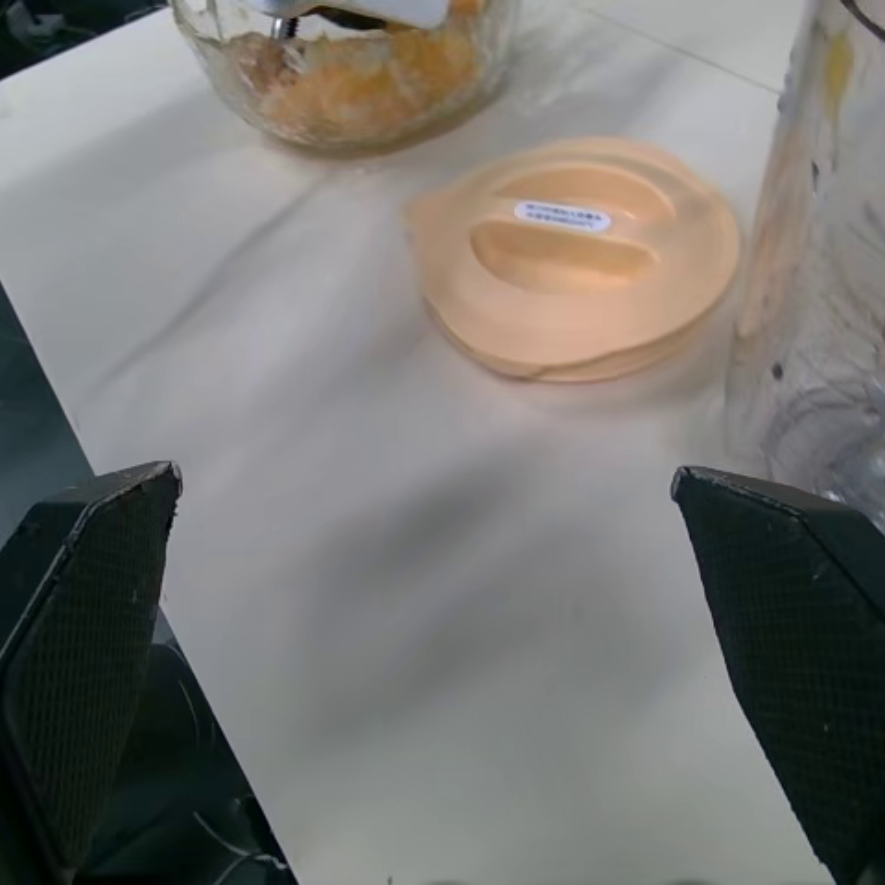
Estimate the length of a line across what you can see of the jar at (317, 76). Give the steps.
True size ≈ 15.7 cm
Opposite edges: (209, 76), (500, 76)
Size in the image = 500 - 209 = 291 px
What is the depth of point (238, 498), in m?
0.274
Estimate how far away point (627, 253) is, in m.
0.284
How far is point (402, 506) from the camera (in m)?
0.260
